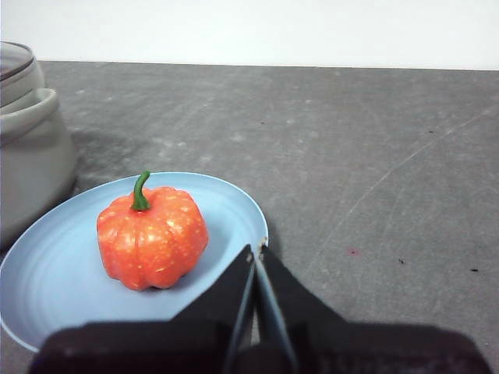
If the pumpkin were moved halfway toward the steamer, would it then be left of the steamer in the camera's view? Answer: no
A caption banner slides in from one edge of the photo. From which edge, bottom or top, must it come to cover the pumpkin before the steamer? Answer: bottom
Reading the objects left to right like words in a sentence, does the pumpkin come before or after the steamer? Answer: after
